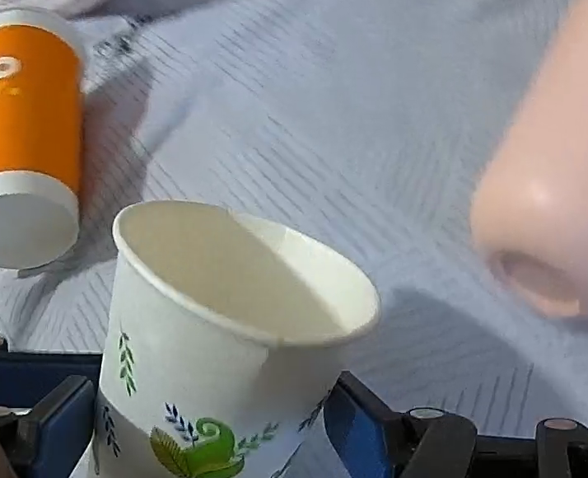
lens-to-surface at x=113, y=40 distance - 38 cm.
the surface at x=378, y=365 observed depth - 20 cm.
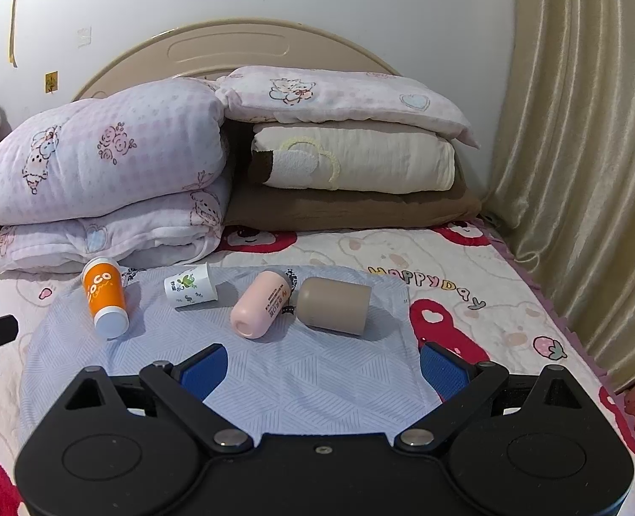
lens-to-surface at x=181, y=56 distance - 80 cm.
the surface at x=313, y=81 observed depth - 65 cm.
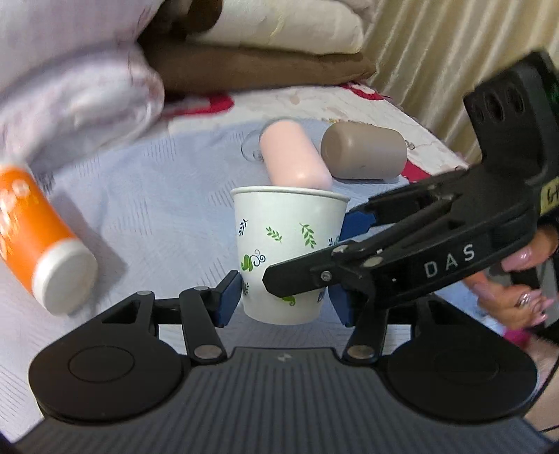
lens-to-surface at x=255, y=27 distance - 39 cm.
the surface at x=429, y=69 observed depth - 83 cm.
